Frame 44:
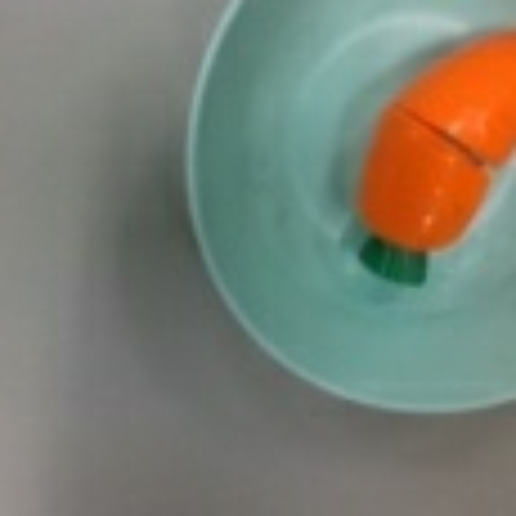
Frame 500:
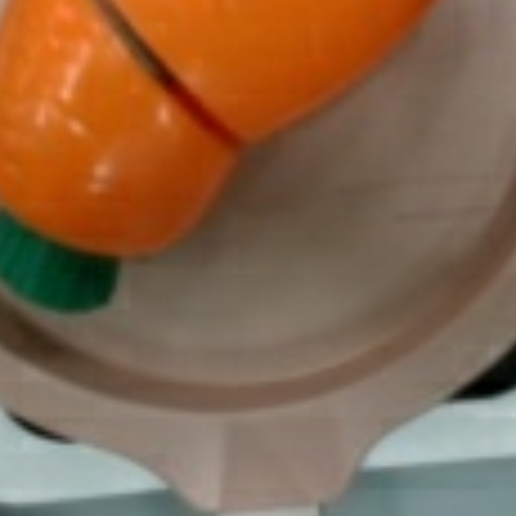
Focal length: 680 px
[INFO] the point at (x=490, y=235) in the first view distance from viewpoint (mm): 217
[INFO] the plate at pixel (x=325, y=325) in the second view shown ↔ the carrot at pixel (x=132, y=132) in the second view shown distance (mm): 57
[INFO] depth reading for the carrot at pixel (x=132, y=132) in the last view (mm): 81
